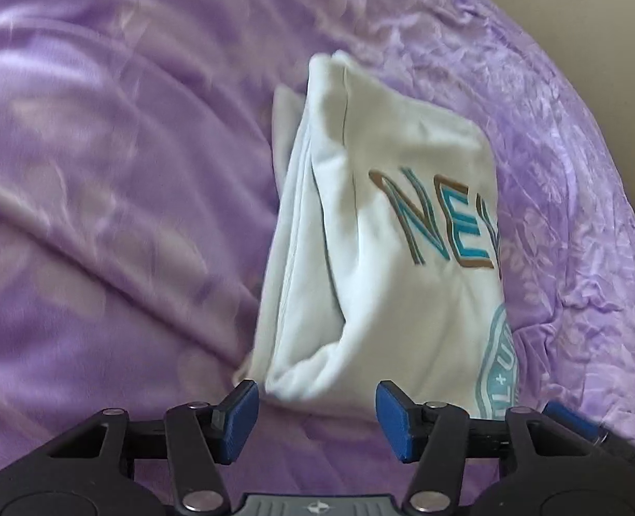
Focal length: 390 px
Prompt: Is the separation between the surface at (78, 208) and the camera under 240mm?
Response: yes

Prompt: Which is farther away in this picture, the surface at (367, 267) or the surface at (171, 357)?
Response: The surface at (367, 267), by depth.

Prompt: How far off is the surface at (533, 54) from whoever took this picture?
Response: The camera is 911mm from the surface at (533, 54).

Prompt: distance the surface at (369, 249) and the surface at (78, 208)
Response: The distance is about 147mm.

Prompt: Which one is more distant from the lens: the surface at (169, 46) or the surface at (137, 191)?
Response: the surface at (169, 46)

